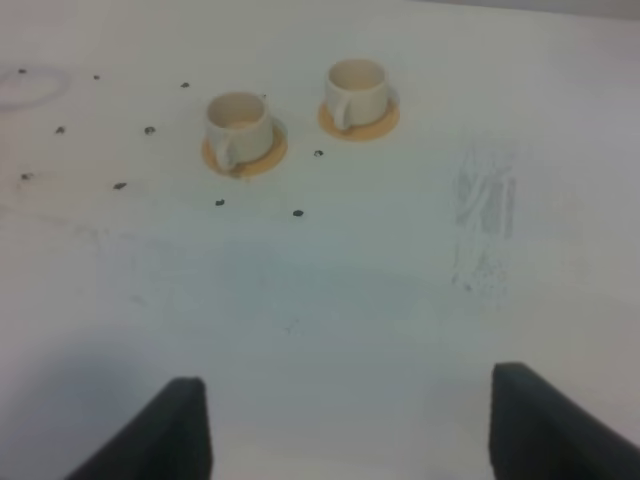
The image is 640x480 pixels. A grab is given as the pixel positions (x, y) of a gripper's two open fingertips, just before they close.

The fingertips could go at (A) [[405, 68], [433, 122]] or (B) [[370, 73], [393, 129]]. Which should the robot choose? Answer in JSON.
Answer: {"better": "B", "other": "misses"}

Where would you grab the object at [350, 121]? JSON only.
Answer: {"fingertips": [[315, 113], [392, 87]]}

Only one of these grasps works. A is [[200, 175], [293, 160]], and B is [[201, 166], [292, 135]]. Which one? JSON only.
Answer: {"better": "B", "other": "slips"}

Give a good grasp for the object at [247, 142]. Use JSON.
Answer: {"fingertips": [[196, 144], [285, 129]]}

